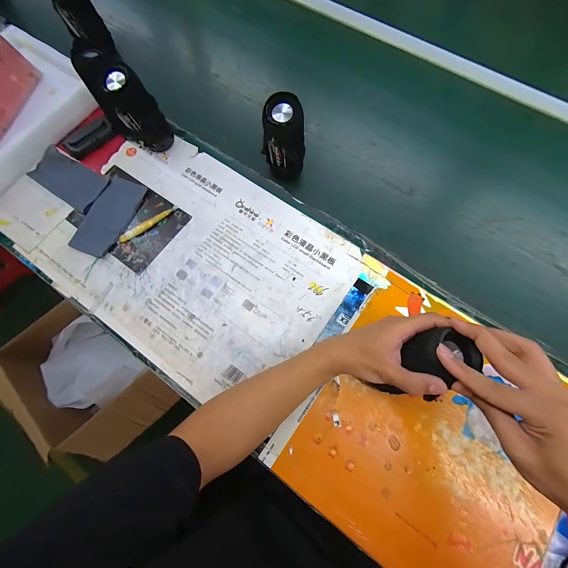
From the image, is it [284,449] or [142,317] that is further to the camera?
[142,317]

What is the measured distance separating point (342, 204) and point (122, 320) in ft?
1.50

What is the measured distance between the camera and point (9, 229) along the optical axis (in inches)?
20.25

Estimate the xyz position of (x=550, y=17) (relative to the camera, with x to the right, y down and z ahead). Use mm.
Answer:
(833, -835, 833)

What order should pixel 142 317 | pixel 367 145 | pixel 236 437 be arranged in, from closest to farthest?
pixel 236 437
pixel 142 317
pixel 367 145

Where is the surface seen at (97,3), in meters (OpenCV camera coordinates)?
(-0.499, -0.750, 0.711)

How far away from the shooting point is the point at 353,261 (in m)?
0.48

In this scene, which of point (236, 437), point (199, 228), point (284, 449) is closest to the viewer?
point (236, 437)

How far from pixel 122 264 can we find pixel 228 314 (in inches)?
8.73

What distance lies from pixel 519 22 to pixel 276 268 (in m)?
1.23

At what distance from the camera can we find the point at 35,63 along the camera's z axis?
57.0 centimetres

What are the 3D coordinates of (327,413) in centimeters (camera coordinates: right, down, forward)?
(6.6, 19.9, 41.0)

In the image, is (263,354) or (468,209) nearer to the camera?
(263,354)

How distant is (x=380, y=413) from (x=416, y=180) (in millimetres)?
465

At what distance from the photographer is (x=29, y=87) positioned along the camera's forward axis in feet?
1.88

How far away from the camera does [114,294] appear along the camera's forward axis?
0.47 m

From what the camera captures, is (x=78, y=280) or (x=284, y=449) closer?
(x=284, y=449)

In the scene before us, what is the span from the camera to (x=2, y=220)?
1.693 ft

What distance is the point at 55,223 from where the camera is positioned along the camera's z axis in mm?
515

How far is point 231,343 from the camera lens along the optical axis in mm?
446

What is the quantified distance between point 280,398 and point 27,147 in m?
0.72

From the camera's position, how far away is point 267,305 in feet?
1.51

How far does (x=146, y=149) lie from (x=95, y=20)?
1.136 ft
